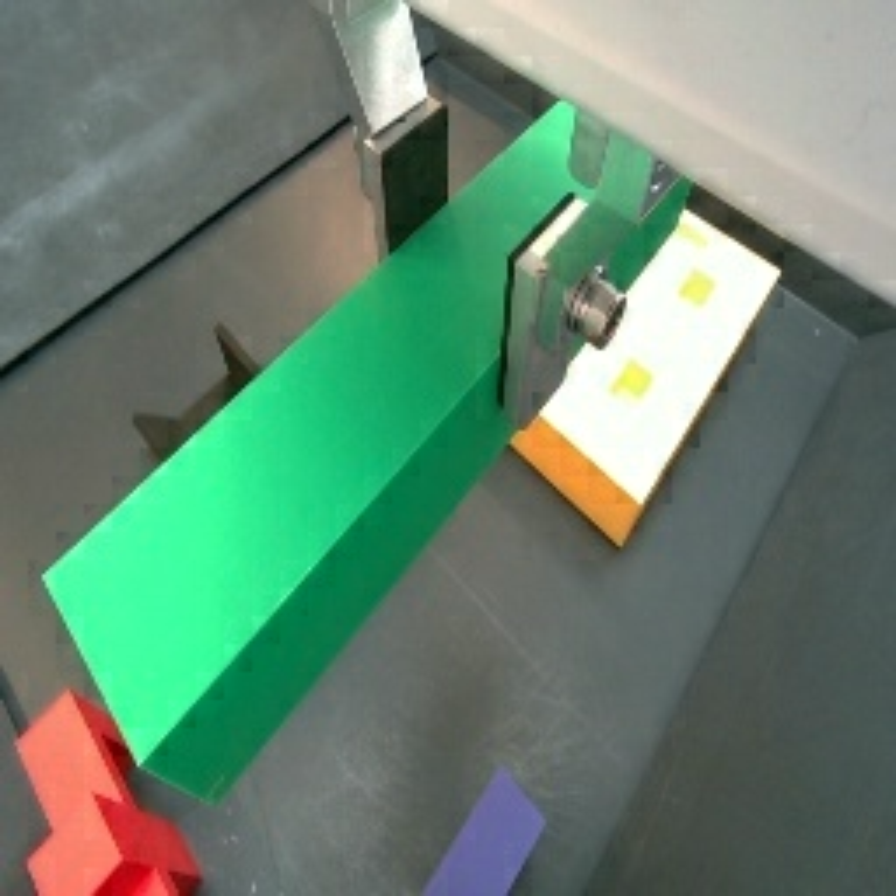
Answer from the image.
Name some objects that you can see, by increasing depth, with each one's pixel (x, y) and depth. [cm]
- purple block: [491, 848], 26.8 cm
- red plastic block: [75, 757], 28.5 cm
- orange and white block: [610, 435], 38.7 cm

